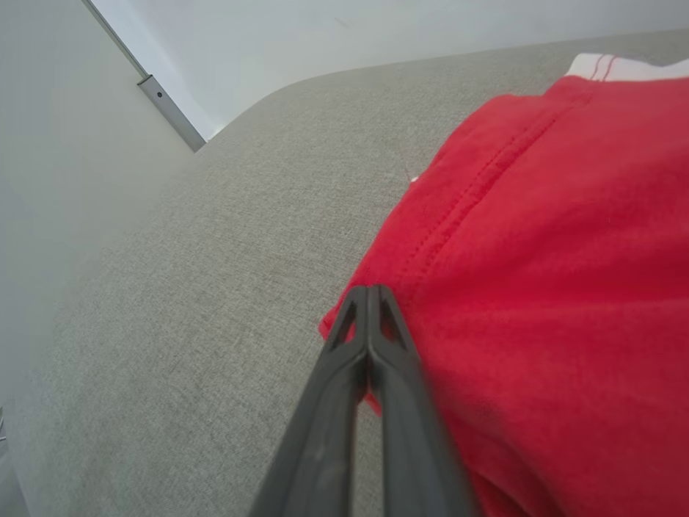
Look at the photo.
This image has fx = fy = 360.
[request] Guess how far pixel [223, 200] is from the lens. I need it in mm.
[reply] That's 237 millimeters.
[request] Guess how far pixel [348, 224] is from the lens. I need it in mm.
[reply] That's 172 millimeters.
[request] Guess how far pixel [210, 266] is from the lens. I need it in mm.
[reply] That's 195 millimeters.
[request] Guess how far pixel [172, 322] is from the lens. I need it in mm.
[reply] That's 180 millimeters.
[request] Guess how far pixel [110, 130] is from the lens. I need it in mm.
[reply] That's 843 millimeters.
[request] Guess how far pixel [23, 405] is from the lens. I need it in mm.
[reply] That's 199 millimeters.
